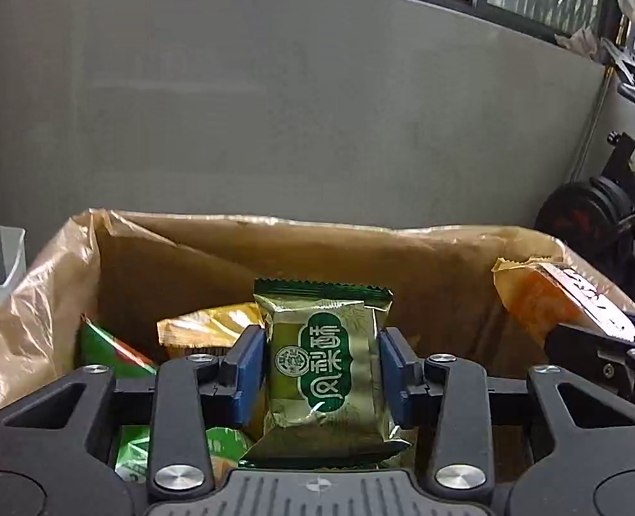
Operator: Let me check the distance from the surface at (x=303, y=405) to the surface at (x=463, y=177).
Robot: 162.1 cm
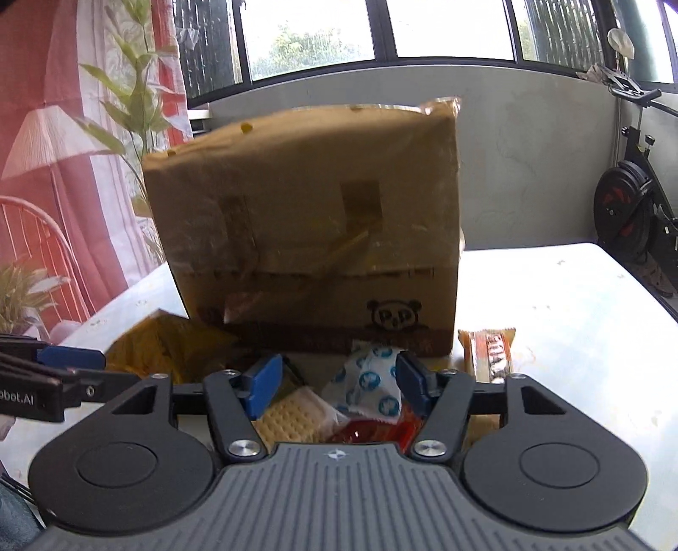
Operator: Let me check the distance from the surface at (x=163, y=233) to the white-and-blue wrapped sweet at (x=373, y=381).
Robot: 25.2 cm
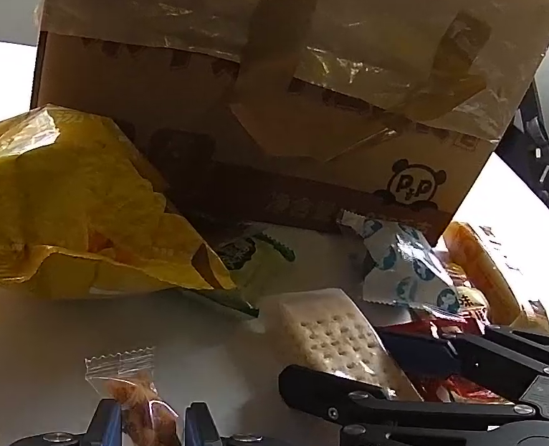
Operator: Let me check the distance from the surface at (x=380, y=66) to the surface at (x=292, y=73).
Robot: 5.1 cm
